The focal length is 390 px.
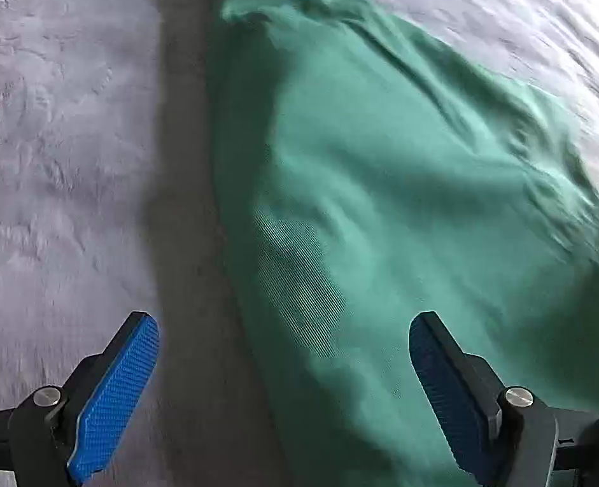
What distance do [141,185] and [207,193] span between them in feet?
0.104

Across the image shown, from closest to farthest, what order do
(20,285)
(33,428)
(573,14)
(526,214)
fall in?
(33,428) → (20,285) → (526,214) → (573,14)

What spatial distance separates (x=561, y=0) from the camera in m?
0.362

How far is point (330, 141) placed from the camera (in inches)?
6.13

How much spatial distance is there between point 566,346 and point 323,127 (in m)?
0.171

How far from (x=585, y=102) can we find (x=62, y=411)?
0.460 meters

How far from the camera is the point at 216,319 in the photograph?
0.167 meters

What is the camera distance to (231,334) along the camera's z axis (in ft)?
0.550

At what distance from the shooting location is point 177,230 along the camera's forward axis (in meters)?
0.171

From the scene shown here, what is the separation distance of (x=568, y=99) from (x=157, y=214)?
37.5 cm

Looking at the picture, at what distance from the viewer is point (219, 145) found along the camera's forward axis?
0.165 m

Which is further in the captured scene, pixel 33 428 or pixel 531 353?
pixel 531 353

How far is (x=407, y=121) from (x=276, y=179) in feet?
0.236

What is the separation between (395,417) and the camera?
132 mm

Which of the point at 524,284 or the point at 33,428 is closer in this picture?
the point at 33,428

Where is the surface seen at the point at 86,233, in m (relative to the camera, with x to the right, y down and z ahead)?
(-0.095, -0.003, 0.158)

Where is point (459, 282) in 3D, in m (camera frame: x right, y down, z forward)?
(0.071, 0.018, 0.163)

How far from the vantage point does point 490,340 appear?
0.162 metres

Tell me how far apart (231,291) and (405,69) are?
0.140 metres

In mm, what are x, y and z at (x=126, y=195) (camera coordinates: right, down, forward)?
(-80, -21, 167)

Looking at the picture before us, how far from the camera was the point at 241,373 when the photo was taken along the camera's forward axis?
16.6 cm

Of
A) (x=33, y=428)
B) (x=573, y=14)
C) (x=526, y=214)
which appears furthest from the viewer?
(x=573, y=14)

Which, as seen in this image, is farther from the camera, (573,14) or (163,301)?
(573,14)
